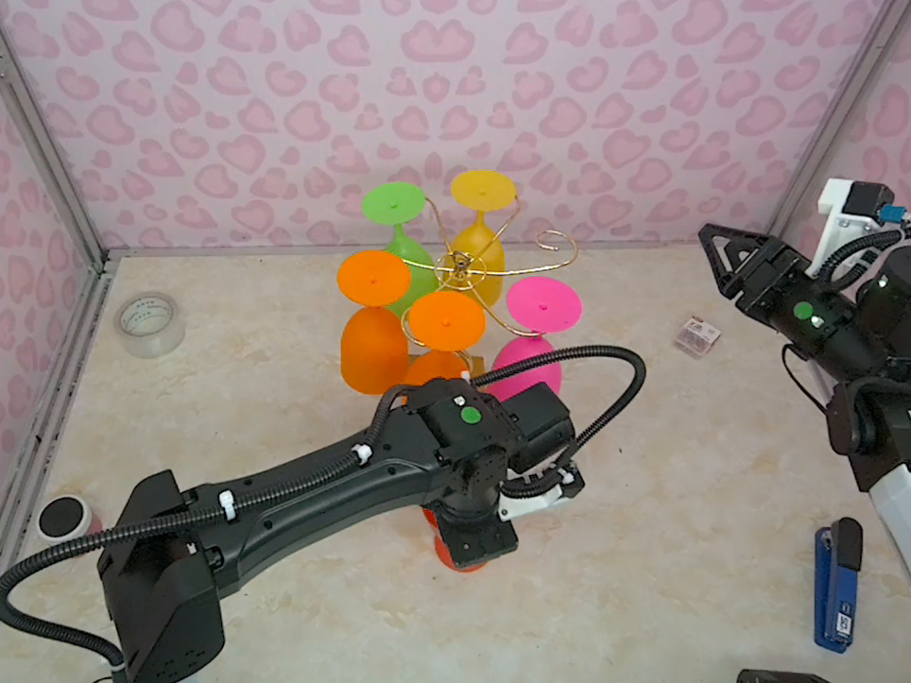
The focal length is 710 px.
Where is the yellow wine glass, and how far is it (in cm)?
(476, 271), 76.6 cm
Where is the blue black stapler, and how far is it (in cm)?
(835, 590), 82.9 cm
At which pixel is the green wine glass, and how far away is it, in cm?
(398, 204), 82.3 cm
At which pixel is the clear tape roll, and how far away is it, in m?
(149, 326), 1.125 m
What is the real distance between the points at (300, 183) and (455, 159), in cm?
25.6
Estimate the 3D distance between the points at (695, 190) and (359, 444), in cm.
90.4
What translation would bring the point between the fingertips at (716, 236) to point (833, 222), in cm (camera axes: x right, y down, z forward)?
5.8, -0.3, -9.2
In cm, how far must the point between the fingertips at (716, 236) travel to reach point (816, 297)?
12.4
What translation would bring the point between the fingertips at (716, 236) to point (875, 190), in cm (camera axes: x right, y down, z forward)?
8.2, -2.7, -11.1
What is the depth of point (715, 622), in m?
0.84
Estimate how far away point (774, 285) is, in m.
0.60
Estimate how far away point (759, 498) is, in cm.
93.7
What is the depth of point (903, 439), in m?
0.49
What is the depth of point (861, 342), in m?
0.56
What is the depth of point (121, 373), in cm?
107.4
